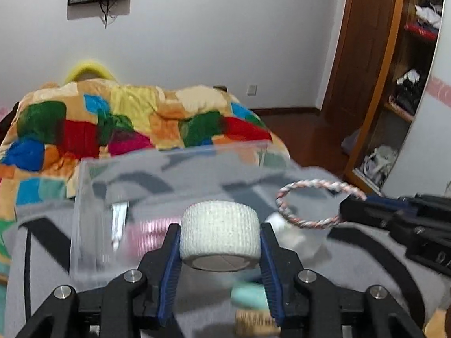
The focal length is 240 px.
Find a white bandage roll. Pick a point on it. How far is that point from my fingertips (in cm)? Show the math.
Where the fingertips would meet: pixel (221, 233), depth ≈ 13.1 cm
White bandage roll: pixel (220, 235), depth ≈ 10.1 cm
Ahead = object depth - fingertip depth = 10.1 - 13.1 = -3.0 cm
Right of the fingertips ≈ 0.0 cm
Down from the fingertips ≈ -0.7 cm
Straight-line distance = √(ahead² + right² + down²) = √((-3.0)² + 0.0² + (-0.7)²) = 3.1 cm
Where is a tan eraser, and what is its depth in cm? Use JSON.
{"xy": [257, 325], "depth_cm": 17.8}
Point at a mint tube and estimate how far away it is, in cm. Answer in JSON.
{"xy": [248, 298], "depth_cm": 20.2}
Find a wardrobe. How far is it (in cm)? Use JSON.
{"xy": [414, 72], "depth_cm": 103.7}
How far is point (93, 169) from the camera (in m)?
0.256
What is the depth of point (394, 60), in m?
1.001
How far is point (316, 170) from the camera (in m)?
0.439
